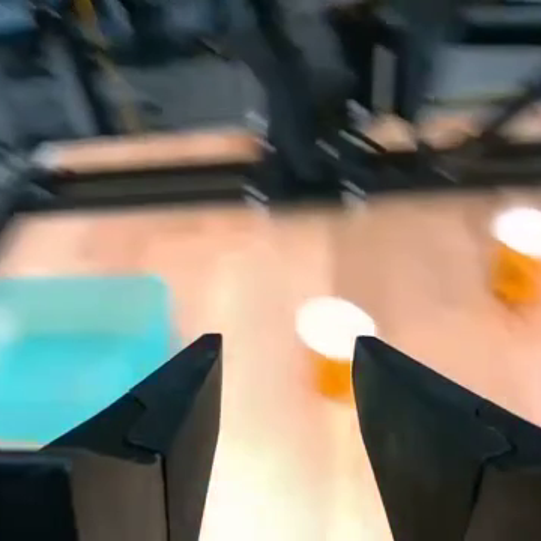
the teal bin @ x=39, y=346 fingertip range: 396 millimeters
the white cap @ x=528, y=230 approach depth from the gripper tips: 276 millimeters
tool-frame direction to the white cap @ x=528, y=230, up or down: down
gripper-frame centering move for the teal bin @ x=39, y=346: left by 202 millimeters; down by 159 millimeters
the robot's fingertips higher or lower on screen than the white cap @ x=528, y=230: lower
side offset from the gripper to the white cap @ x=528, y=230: right by 212 millimeters
